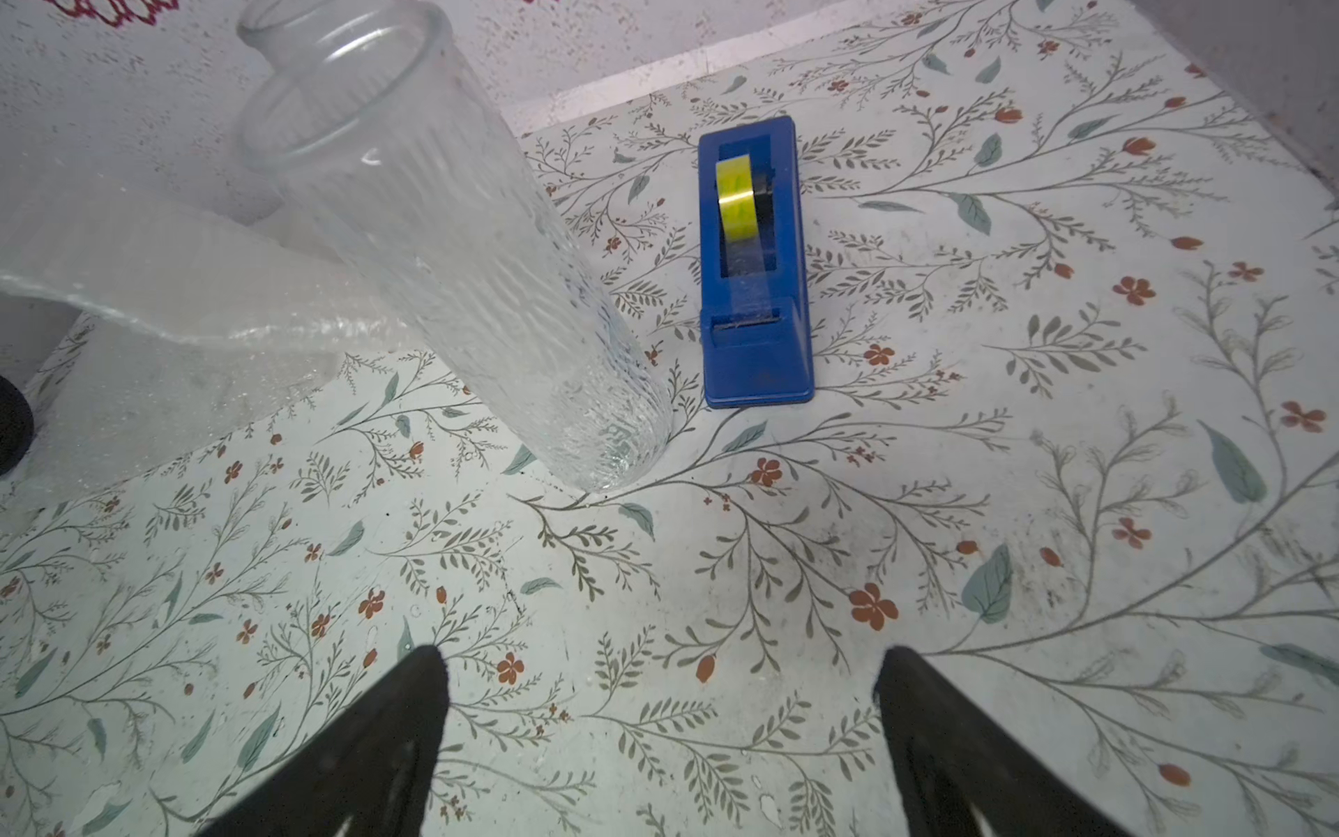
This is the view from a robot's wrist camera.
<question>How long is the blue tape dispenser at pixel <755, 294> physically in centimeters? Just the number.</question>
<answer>15.8</answer>
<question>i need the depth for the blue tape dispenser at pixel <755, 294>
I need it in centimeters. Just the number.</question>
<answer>22.3</answer>
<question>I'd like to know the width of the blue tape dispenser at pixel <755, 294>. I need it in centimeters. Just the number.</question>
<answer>5.4</answer>
